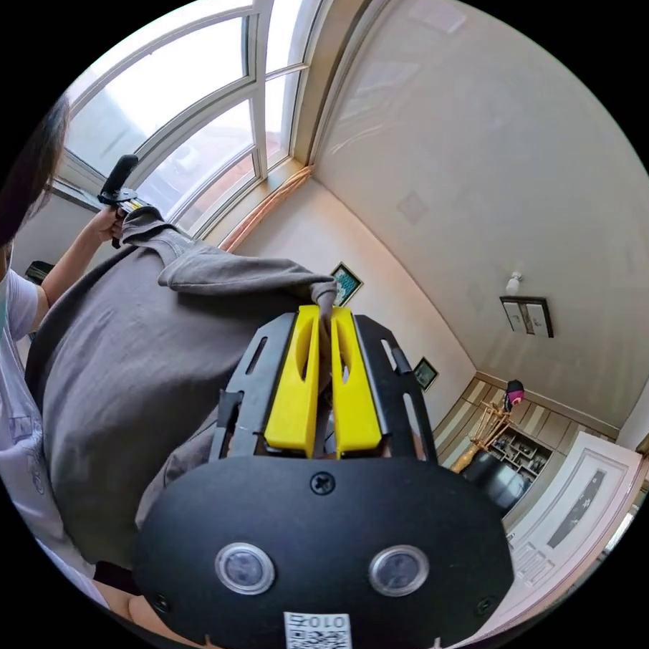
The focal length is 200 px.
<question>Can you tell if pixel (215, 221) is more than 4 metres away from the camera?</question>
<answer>No</answer>
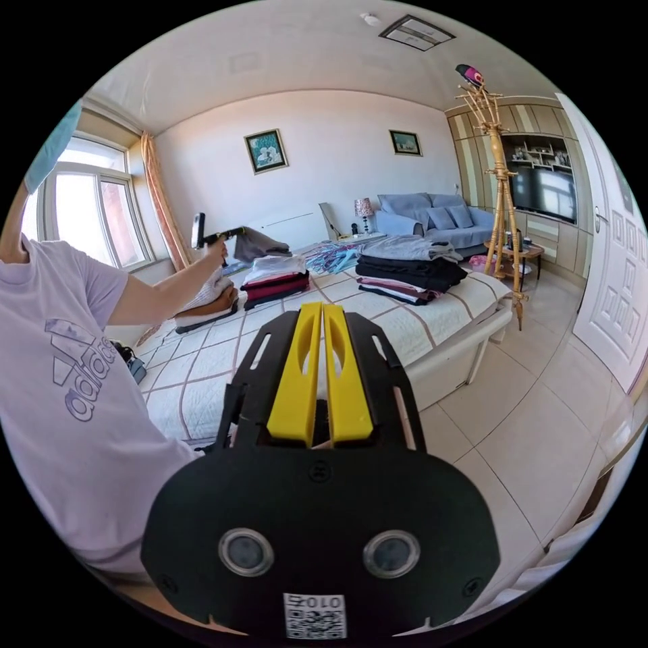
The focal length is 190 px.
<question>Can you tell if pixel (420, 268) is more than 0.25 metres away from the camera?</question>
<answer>Yes</answer>
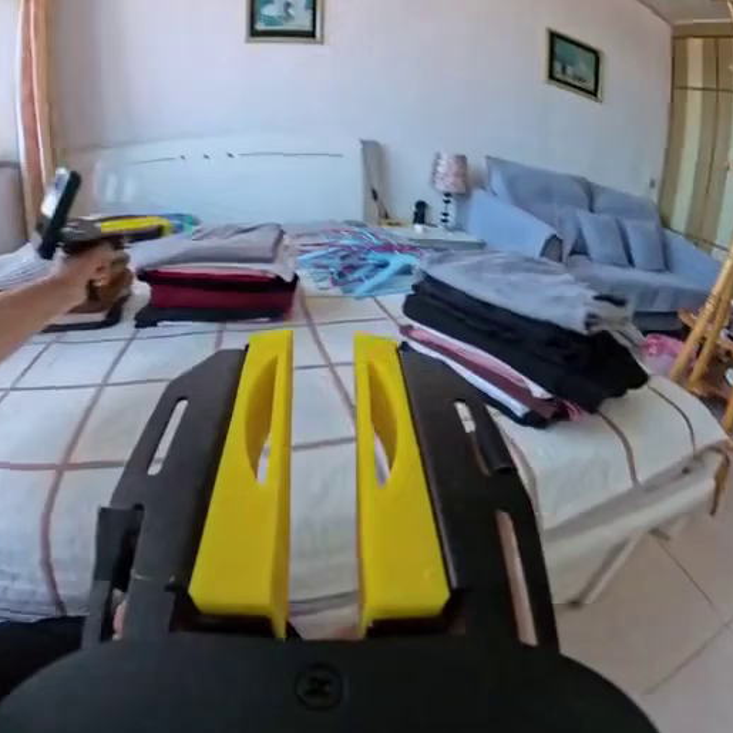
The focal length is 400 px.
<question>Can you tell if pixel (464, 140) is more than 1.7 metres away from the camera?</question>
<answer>Yes</answer>
